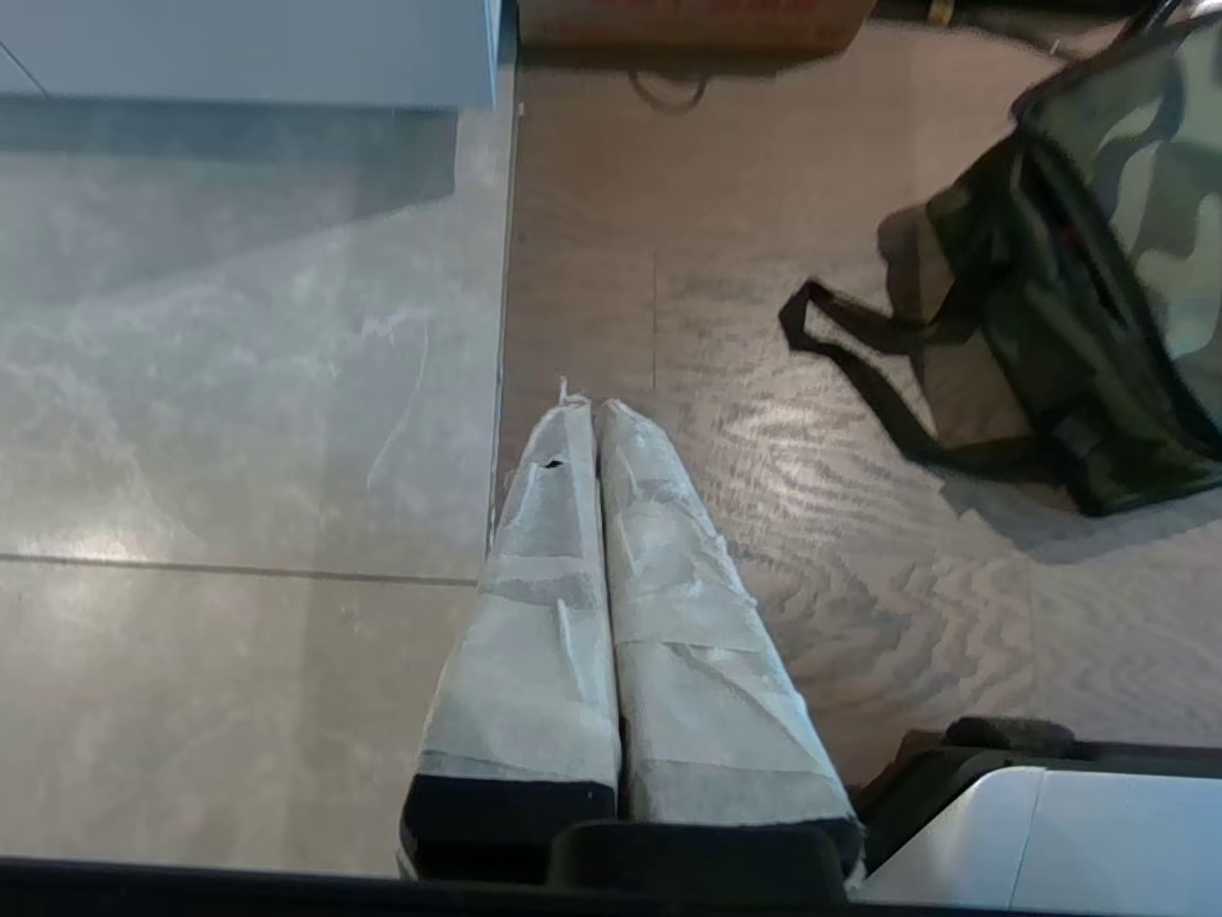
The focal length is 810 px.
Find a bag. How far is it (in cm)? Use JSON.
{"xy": [1133, 224], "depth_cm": 52.2}
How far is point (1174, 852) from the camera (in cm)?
37.2
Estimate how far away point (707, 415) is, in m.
0.661
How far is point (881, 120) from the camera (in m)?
0.706
